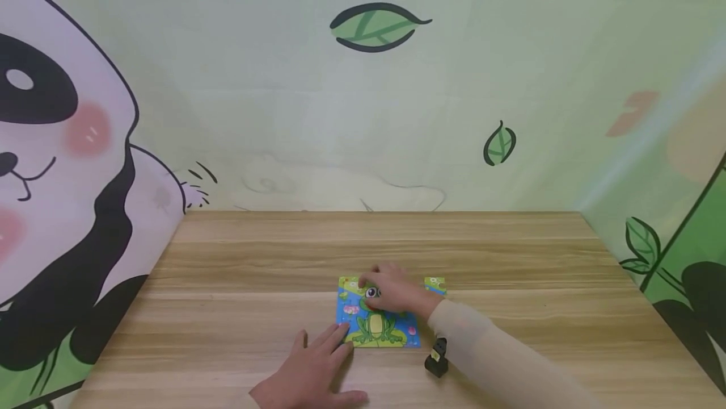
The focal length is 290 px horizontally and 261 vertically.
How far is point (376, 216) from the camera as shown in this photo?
2.408 feet

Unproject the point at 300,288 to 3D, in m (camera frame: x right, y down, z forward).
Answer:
(-0.135, 0.185, 0.586)

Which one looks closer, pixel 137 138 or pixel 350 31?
pixel 350 31

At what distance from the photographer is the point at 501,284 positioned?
0.609 m

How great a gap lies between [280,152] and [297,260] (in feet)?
0.830

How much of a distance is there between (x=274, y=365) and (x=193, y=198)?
464 millimetres

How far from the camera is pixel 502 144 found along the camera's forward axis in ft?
1.913

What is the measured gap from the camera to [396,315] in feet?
1.774

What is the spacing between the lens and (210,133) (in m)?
0.550

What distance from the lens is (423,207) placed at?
0.740 meters

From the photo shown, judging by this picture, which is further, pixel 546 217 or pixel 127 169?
pixel 546 217

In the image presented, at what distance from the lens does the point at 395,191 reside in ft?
2.275

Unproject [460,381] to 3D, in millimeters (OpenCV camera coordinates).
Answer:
(147, 312, 467)

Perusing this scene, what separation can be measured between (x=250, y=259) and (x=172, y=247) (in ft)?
0.618

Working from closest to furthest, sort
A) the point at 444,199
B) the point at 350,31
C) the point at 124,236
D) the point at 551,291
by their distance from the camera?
the point at 350,31 → the point at 124,236 → the point at 551,291 → the point at 444,199

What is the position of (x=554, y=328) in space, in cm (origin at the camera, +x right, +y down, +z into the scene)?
(33.6, 24.8, 52.9)

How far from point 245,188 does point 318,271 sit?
10.66 inches

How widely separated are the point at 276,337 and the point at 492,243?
1.662ft

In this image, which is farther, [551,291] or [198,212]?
[198,212]

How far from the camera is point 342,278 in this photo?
23.60 inches

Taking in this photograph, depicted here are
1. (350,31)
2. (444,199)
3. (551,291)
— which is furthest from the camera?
(444,199)

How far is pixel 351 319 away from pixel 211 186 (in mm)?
452

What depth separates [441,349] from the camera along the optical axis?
1.364 ft
